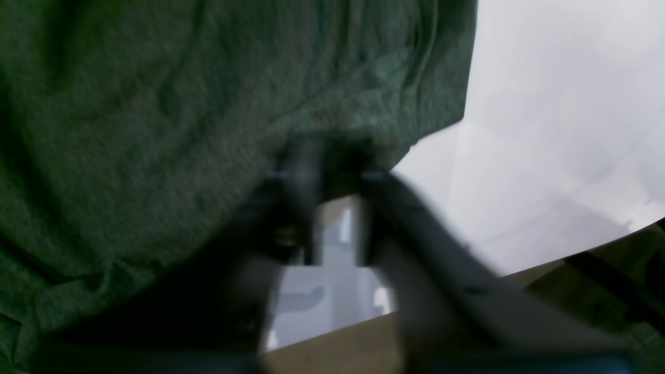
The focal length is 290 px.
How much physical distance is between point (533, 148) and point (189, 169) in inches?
7.79

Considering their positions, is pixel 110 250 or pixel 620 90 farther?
pixel 620 90

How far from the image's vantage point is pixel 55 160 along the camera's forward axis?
0.369 feet

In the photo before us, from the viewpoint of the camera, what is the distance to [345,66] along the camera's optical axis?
0.12 m

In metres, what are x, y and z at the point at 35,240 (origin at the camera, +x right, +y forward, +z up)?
(-0.127, 0.119, -0.022)

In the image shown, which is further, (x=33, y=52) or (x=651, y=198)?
(x=651, y=198)

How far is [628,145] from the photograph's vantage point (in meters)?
0.19

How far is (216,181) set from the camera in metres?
0.12

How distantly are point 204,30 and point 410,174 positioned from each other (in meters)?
0.12

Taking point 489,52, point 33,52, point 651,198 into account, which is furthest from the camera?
point 651,198

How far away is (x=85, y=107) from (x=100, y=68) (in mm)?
16

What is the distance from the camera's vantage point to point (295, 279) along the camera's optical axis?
178 millimetres

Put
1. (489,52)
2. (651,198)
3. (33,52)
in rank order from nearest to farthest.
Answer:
(33,52)
(489,52)
(651,198)

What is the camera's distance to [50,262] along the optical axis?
0.405 feet

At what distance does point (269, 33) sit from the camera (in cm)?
11.2

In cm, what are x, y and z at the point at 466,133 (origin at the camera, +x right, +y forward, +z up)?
(7.8, 16.7, 3.2)

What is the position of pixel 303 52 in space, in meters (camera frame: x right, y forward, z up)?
(-0.012, 0.116, 0.055)

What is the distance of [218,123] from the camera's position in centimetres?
12.0

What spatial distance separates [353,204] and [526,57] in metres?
0.13

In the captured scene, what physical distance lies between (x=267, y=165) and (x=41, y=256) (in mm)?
106

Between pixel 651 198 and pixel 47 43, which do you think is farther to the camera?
pixel 651 198

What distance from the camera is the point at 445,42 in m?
0.12

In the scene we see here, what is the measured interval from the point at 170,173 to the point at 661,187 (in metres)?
0.33
